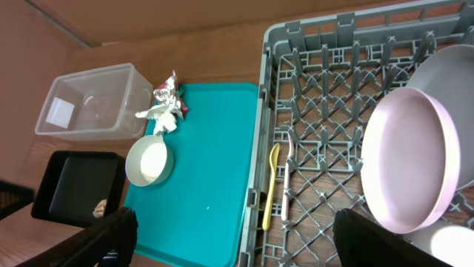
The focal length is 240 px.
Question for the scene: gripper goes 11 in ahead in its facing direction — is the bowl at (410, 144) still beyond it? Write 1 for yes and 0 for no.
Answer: 0
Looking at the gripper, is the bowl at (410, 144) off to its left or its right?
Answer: right
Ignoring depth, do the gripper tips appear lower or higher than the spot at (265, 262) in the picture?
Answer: higher
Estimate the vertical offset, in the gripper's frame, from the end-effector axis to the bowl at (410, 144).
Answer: 2.9 in down
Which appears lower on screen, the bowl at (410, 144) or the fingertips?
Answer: the fingertips
